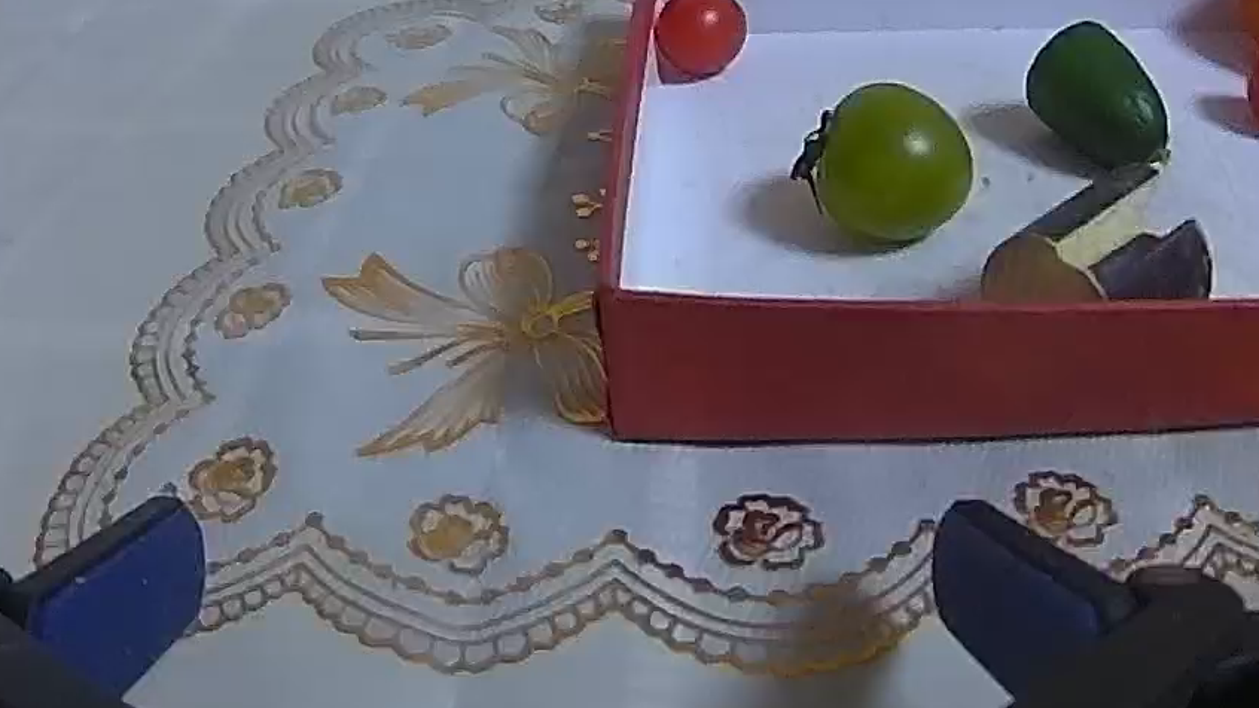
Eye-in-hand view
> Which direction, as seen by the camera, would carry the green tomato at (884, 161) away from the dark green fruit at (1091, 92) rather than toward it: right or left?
left
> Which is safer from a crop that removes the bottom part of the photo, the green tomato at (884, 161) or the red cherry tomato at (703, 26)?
the red cherry tomato
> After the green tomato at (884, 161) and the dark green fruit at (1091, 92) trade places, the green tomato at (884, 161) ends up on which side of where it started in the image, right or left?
right
